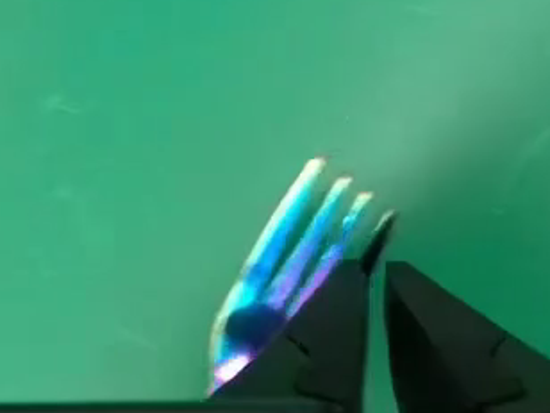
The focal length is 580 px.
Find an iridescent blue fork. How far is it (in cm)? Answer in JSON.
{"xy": [275, 285], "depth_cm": 12.5}
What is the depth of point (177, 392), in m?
0.13
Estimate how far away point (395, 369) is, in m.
0.09
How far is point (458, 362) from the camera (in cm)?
6.7
